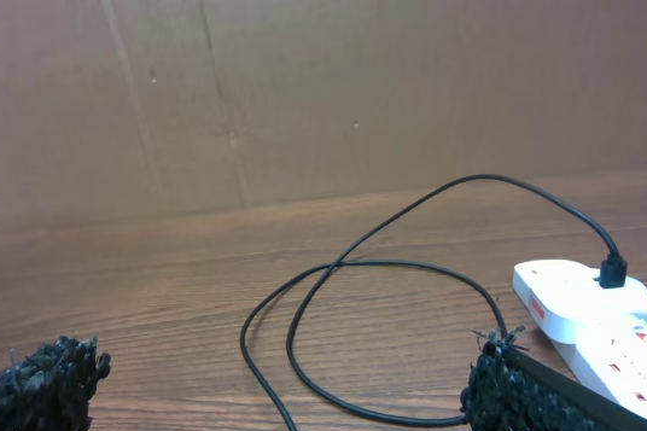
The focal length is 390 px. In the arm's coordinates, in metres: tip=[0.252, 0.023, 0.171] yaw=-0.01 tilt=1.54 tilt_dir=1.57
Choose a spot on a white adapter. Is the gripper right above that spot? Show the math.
White adapter: pixel (594, 319)
Where the gripper would land: below the image
Offset right in the image: about 0.186 m
Offset up in the image: about 0.135 m
Image right, in the arm's axes = (cos(yaw), sin(yaw)) = (cos(-0.01), sin(-0.01)) = (1.000, -0.010)
Image up, in the arm's axes = (-sin(yaw), cos(yaw)) = (0.010, 1.000)
Move = offset right * image right + offset up * image up = 0.186 * (1.000, -0.010) + 0.135 * (0.010, 1.000) = (0.187, 0.133) m
Target = tip + move = (0.252, 0.023) + (0.187, 0.133) = (0.439, 0.156) m
Distance to move = sqrt(0.187^2 + 0.133^2) = 0.229 m
Lined up (within 0.02 m)? 0.229 >= 0.02, so no
